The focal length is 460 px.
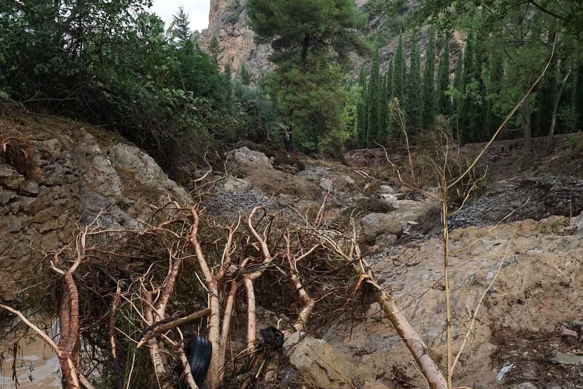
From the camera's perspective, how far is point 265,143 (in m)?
17.9

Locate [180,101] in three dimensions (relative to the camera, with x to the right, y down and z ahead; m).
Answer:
(-2.27, -1.88, 9.44)

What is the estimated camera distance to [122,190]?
761cm

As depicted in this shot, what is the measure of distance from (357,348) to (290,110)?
809 inches

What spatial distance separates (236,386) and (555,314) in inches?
93.8

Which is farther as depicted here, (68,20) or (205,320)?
(68,20)

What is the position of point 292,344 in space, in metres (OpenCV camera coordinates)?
(0.00, 1.05, 3.19)

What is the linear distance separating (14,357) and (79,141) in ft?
17.8

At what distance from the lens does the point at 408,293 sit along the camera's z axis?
13.9 ft

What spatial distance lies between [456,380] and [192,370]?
1.72m

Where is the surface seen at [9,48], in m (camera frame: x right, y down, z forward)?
(-4.40, -2.27, 7.26)

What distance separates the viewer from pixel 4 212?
553 cm

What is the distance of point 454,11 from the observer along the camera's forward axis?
9421 millimetres

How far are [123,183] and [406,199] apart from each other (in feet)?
26.9

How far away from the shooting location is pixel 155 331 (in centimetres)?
251

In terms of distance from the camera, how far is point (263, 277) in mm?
3897

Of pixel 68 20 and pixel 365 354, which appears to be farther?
pixel 68 20

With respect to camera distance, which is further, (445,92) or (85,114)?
(445,92)

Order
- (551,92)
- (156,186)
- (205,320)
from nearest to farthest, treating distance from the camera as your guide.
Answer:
(205,320) → (156,186) → (551,92)

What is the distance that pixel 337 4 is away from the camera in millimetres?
22173

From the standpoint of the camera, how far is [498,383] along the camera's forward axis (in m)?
2.85

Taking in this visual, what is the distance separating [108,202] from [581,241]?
625 centimetres

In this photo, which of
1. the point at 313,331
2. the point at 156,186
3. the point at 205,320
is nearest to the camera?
the point at 205,320
